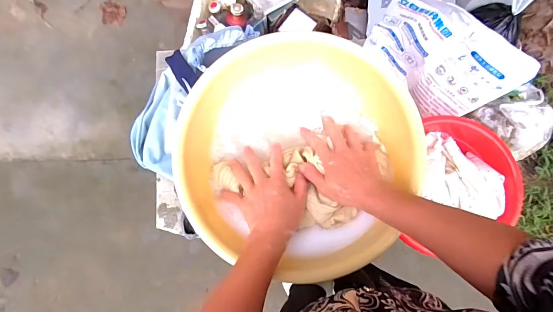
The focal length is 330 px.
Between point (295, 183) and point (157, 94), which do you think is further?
point (157, 94)

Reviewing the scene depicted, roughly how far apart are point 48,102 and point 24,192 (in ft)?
1.451

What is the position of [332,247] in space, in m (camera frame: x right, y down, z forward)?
(0.087, 0.141, 0.503)

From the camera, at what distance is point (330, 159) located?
0.517 meters

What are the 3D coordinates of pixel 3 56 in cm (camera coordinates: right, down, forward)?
(-139.2, -50.8, 166.0)

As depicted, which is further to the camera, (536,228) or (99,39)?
(99,39)

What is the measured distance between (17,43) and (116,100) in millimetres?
658

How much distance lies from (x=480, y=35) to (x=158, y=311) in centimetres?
147.8

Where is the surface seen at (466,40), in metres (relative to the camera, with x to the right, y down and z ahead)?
(0.420, -0.254, 0.720)

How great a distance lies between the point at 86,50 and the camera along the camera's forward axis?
1620 mm

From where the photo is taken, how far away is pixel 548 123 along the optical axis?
1.242 meters

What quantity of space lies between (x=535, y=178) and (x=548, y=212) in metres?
0.148

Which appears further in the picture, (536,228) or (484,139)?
(536,228)

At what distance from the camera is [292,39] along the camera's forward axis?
56.0 cm

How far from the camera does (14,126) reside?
1562mm

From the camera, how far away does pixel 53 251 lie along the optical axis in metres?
1.414

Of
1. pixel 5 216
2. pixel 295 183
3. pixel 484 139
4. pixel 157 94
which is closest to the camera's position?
pixel 295 183

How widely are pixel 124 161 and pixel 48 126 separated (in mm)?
441

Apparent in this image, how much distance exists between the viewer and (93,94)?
158.2 centimetres

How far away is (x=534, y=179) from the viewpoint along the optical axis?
4.651ft

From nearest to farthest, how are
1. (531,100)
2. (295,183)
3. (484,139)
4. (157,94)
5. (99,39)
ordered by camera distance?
(295,183)
(484,139)
(157,94)
(531,100)
(99,39)

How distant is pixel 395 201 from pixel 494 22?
1278 millimetres

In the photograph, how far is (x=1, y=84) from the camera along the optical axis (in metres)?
1.626
